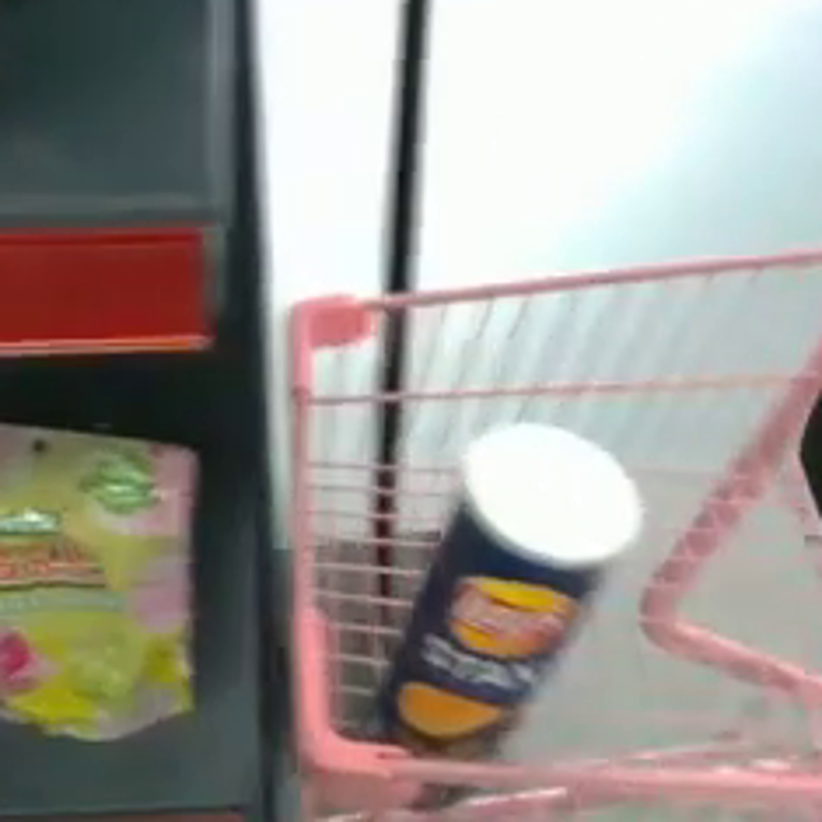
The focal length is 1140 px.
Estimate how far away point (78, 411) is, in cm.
82.4
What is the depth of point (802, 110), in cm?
239.1
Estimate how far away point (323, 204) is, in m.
2.038
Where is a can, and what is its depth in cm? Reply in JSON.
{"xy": [547, 515], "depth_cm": 43.2}
